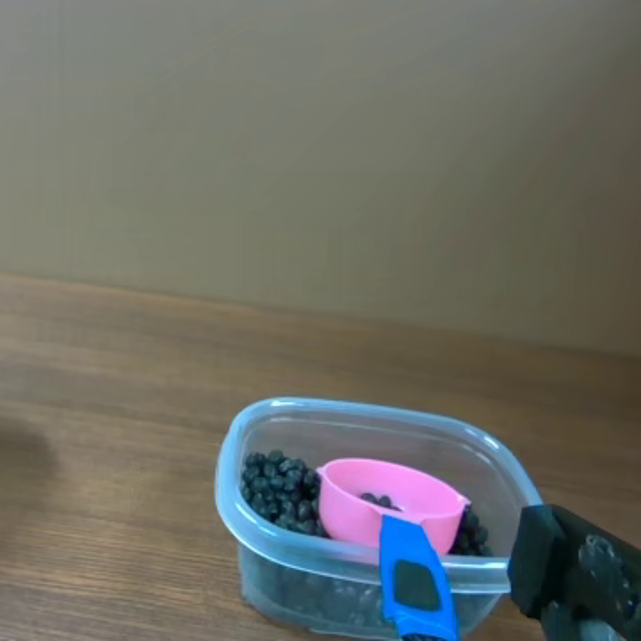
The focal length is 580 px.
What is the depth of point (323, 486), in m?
0.297
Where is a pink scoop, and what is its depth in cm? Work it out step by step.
Position in the image: (346, 519)
Edges: (321, 494), (459, 517)
Size in the image = √((459 - 321)² + (517 - 494)²) = 140 px
Real size ≈ 6.7 cm
Depth = focal length · real size / size in the image = 580 · 6.7 / 140 = 27.8 cm
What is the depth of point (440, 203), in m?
0.584
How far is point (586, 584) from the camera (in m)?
0.079
